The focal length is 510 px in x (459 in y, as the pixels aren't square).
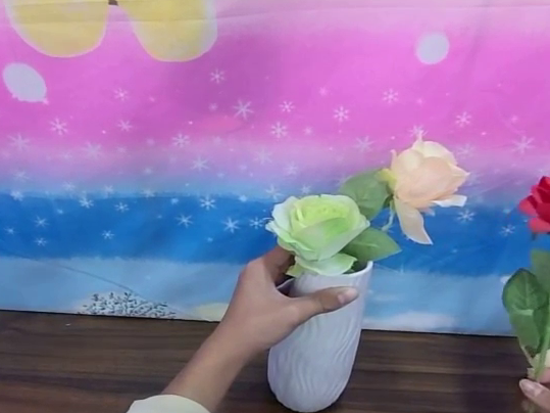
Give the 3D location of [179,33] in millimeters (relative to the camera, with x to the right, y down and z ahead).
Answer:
(-80, -158, 439)

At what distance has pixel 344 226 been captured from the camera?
41.2 centimetres

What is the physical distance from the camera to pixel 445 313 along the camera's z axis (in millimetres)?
678

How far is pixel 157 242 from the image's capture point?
60.3 centimetres

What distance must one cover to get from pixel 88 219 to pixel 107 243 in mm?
44

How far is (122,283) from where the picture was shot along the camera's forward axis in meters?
0.634

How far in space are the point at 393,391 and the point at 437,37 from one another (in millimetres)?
433

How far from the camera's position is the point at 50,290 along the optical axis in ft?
2.084

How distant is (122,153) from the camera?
0.509 meters

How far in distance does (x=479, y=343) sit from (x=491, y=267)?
0.138m

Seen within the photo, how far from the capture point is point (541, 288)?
1.617 feet

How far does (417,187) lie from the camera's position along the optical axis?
1.421 ft

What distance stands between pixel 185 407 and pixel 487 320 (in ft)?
1.583

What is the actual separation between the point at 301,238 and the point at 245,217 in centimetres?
18.0

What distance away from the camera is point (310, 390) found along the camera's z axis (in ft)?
1.706

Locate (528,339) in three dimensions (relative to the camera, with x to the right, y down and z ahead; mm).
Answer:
(229, 134, 474)

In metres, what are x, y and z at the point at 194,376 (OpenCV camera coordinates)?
(-0.061, 0.143, 0.370)

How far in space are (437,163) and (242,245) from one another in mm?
252
